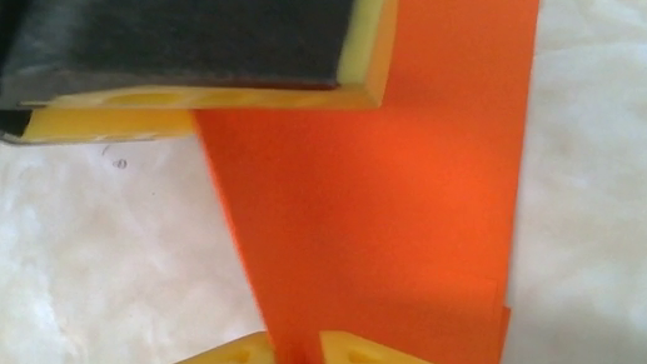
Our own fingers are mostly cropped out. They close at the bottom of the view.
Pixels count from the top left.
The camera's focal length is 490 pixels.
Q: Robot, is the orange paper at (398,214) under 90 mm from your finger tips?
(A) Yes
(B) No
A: A
